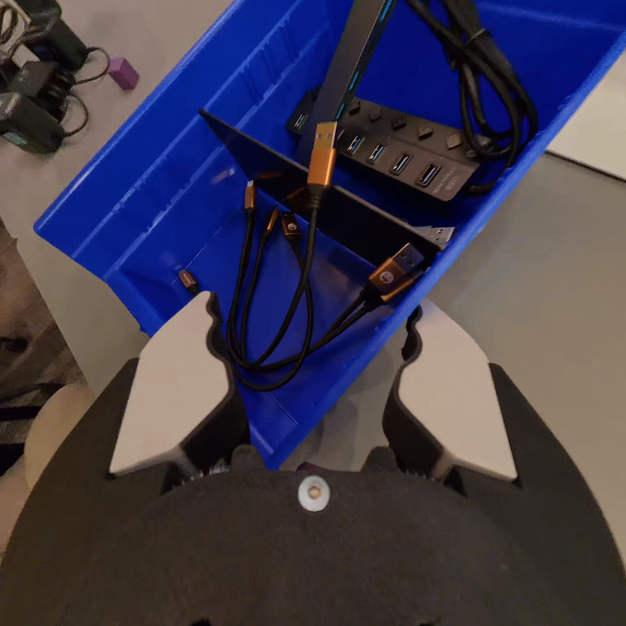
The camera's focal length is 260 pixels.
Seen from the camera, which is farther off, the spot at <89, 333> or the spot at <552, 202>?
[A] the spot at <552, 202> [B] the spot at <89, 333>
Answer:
B
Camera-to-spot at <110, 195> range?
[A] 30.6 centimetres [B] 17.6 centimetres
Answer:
B
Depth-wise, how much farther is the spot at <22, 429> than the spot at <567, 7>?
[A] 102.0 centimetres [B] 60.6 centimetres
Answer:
A
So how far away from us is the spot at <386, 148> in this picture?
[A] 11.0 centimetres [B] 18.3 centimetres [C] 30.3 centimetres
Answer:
B
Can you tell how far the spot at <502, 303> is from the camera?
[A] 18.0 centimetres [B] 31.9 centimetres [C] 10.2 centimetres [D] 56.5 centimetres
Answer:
A
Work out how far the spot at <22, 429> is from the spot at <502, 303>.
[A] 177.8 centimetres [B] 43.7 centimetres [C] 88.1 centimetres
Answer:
A
